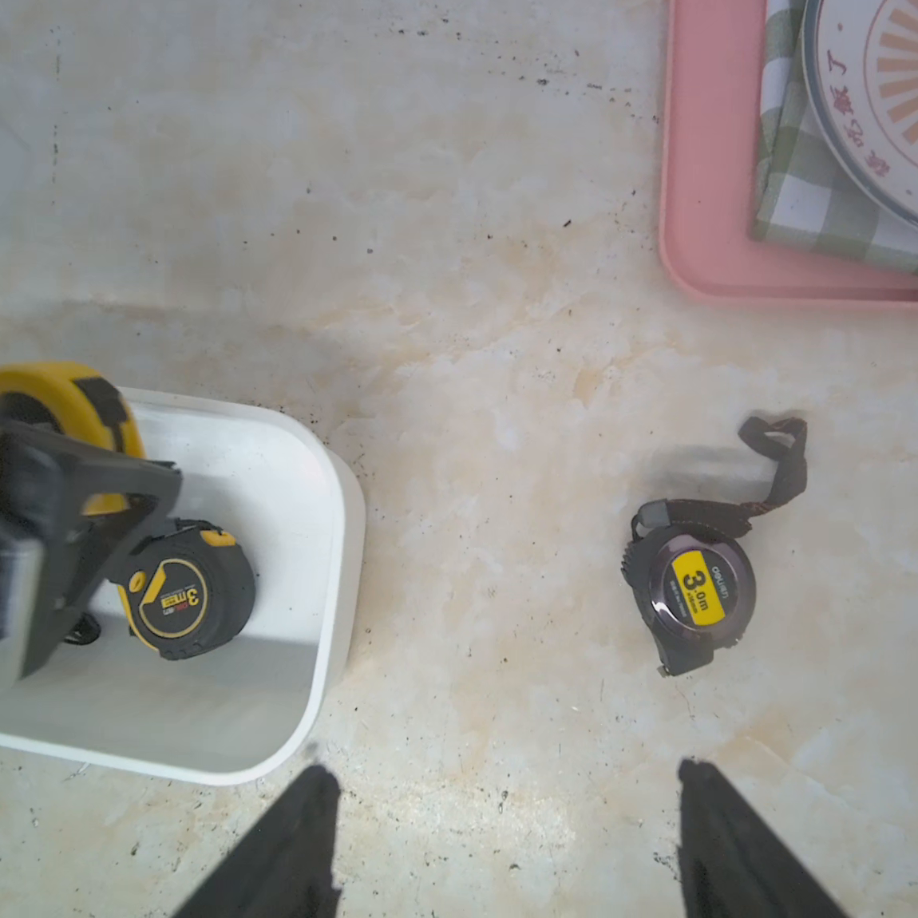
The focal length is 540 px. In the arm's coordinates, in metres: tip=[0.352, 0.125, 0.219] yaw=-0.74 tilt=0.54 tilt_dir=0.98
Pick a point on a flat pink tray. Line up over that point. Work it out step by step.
Flat pink tray: pixel (700, 208)
Spot straight below the gripper: (547, 594)
Gap right in the image ≈ 0.085 m
Gap up in the image ≈ 0.199 m
Image right, in the arm's axes = (cos(yaw), sin(yaw)) = (cos(-0.74), sin(-0.74)) = (0.738, -0.674)
Image up, in the arm's axes = (-sin(yaw), cos(yaw)) = (0.674, 0.738)
Move = gap right × image right + gap up × image up = 0.085 × (0.738, -0.674) + 0.199 × (0.674, 0.738) = (0.197, 0.090) m
Target = tip + move = (0.352, 0.125) + (0.197, 0.090) = (0.549, 0.215) m
Length of the move = √(0.197² + 0.090²) = 0.217 m
Lined up before moving (within 0.02 m)? 0.217 ≥ 0.02, so no
